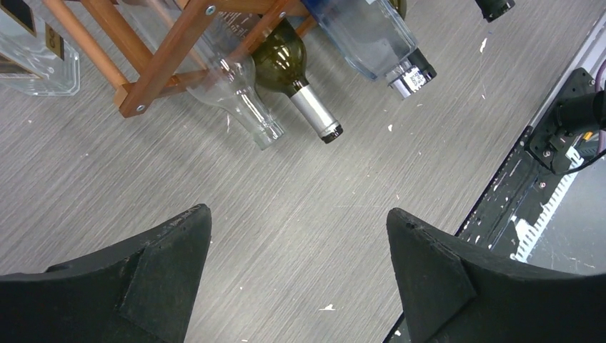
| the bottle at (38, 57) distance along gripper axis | 20 cm |
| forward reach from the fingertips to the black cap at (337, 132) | 18 cm |
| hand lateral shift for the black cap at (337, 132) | right: 4 cm |
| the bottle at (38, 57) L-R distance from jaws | left: 26 cm |
